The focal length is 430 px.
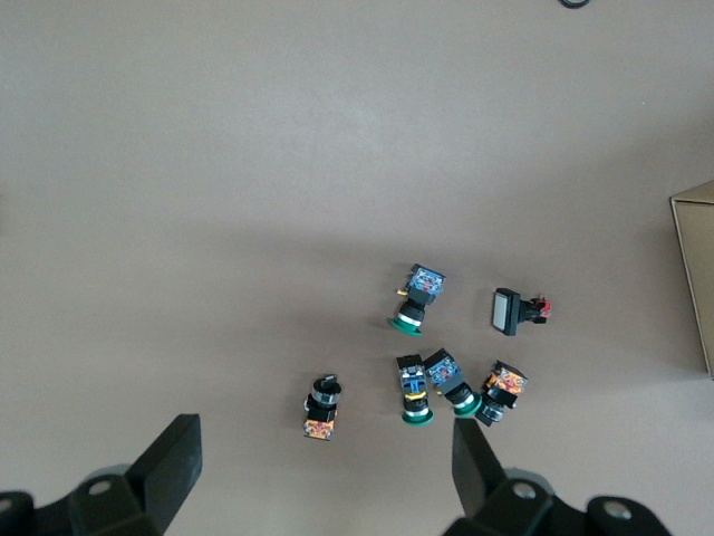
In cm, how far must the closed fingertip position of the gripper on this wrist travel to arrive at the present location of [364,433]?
42.6

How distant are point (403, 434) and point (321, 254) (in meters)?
0.261

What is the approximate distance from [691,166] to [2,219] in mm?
799

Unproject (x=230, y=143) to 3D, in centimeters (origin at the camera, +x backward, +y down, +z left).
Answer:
(-48.2, -14.1, 14.5)

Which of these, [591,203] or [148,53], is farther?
[591,203]

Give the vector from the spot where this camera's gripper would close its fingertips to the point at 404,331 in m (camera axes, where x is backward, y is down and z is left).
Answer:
(-0.340, 0.012, -0.063)

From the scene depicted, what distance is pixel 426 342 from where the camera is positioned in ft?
1.757

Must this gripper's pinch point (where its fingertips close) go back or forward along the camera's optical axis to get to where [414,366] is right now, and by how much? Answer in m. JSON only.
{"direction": "forward", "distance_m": 0.352}

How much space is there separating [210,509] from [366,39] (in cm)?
62.2

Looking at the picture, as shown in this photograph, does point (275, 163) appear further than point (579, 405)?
No

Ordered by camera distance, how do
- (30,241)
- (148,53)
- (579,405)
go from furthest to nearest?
(579,405)
(30,241)
(148,53)

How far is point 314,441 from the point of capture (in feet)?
1.843

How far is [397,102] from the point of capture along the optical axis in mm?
477

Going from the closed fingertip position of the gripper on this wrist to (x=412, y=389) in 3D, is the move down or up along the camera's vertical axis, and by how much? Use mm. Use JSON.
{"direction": "down", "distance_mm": 81}

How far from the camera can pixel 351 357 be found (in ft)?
1.765

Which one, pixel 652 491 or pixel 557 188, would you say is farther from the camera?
pixel 652 491

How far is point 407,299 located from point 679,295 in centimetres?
34.1

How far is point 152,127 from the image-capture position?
0.476 m

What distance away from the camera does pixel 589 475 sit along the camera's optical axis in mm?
582

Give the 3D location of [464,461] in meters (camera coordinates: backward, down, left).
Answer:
(-0.131, 0.058, -0.032)

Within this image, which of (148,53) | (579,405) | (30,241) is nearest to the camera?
(148,53)

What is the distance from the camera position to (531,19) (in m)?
0.463

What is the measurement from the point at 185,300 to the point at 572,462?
1.797 feet

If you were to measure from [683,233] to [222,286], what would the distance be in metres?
0.547

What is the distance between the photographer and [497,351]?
0.540 m

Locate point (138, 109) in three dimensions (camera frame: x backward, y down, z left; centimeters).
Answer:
(-47.2, -17.6, 24.3)

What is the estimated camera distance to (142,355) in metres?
0.532
